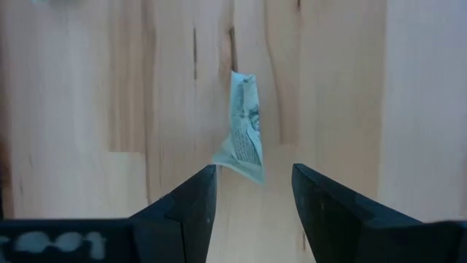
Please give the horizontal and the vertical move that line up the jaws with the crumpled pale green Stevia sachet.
left: 0.005 m, up: 0.014 m
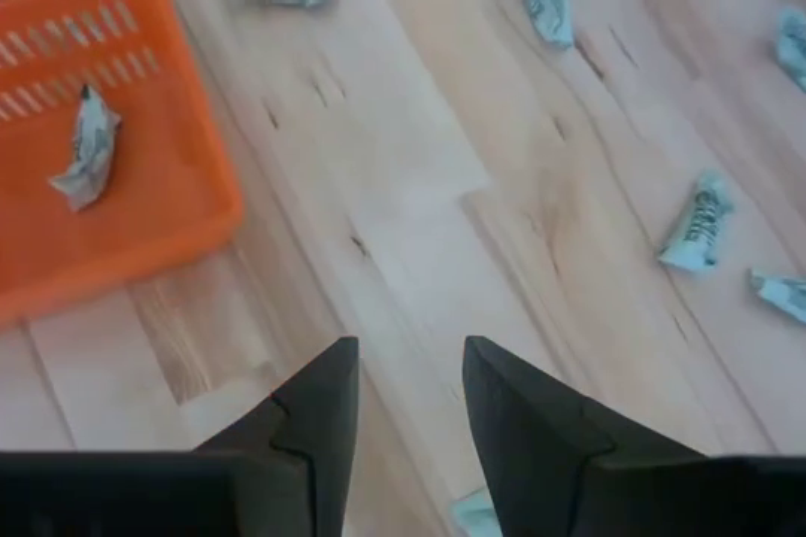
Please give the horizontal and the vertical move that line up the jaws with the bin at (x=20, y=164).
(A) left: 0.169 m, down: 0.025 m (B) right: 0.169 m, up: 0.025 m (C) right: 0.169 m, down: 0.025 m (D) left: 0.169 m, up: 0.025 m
D
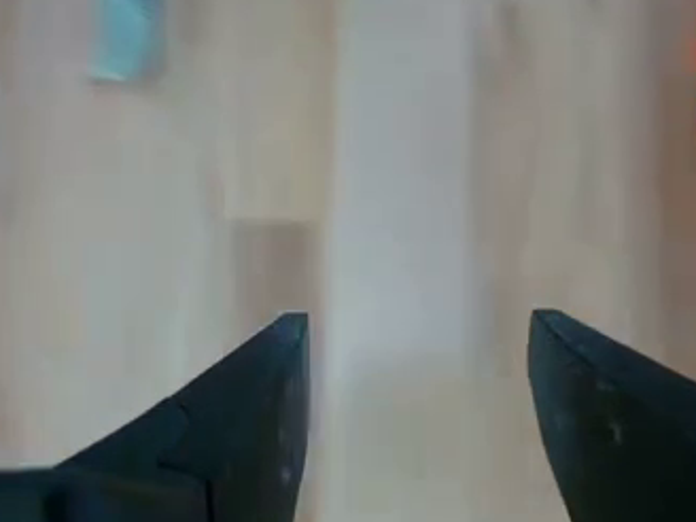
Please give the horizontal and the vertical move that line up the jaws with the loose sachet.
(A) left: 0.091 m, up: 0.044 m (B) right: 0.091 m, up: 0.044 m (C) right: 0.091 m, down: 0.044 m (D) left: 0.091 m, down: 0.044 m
A
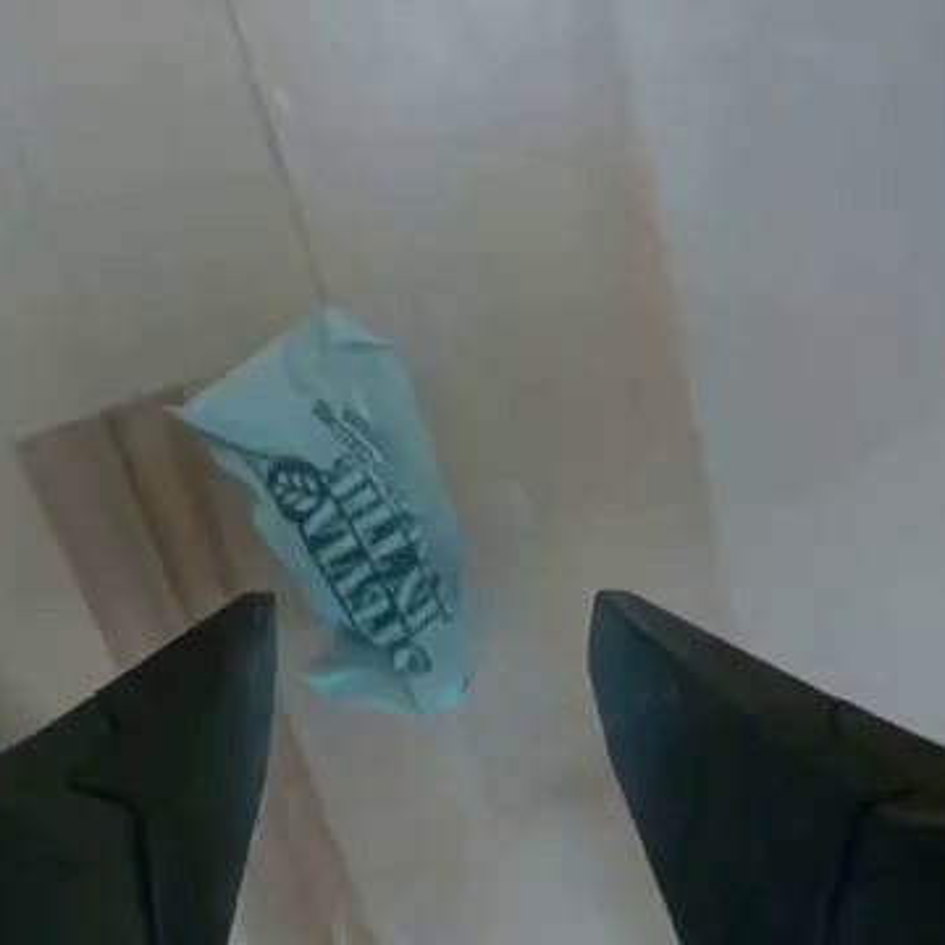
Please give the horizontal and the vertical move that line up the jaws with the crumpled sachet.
left: 0.011 m, up: 0.012 m
